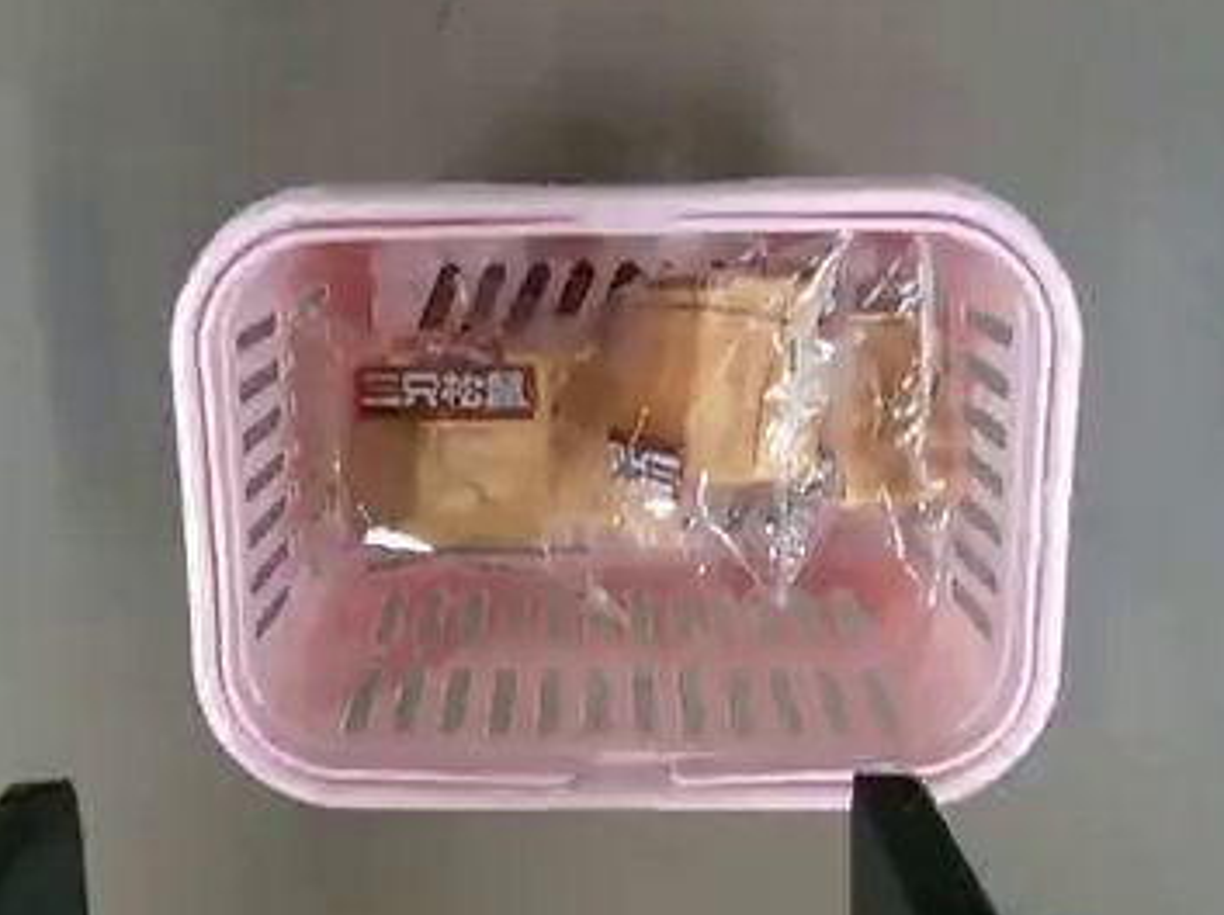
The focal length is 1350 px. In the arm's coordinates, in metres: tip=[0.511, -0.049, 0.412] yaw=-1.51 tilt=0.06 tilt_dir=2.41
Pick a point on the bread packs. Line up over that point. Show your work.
Bread packs: pixel (618, 414)
Where the gripper would land: (576, 295)
Gap right in the image ≈ 0.017 m
Gap up in the image ≈ -0.029 m
Image right, in the arm's axes = (cos(yaw), sin(yaw)) = (cos(-1.51), sin(-1.51)) = (0.061, -0.998)
Image up, in the arm's axes = (-sin(yaw), cos(yaw)) = (0.998, 0.061)
Move = gap right * image right + gap up * image up = 0.017 * (0.061, -0.998) + (-0.029) * (0.998, 0.061) = (-0.028, -0.019) m
New position = tip + move = (0.511, -0.049) + (-0.028, -0.019) = (0.483, -0.068) m
Distance to move = sqrt((-0.028)^2 + (-0.019)^2) = 0.034 m
Already lined up (within 0.02 m)? 0.034 >= 0.02, so no
